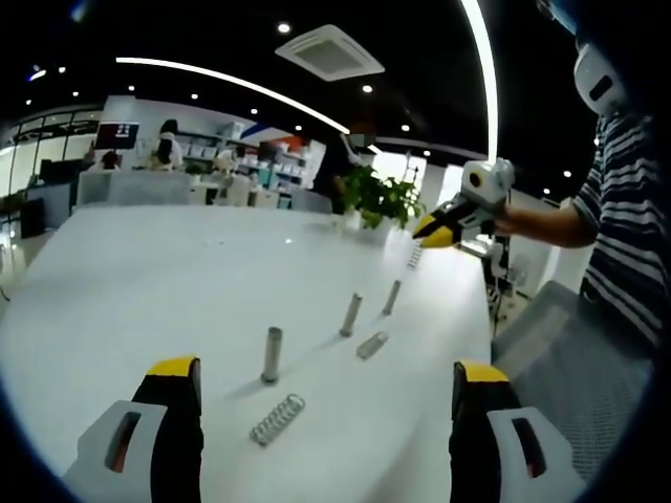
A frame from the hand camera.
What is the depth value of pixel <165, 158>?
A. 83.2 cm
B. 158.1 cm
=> B
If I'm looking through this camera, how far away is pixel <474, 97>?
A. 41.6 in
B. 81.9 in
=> B
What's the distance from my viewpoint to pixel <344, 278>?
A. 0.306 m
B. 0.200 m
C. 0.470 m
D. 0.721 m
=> C
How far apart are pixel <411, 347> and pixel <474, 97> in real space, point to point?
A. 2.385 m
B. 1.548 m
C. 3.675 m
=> C
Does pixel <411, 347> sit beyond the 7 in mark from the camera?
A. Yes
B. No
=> A
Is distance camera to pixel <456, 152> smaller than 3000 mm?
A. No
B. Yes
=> A
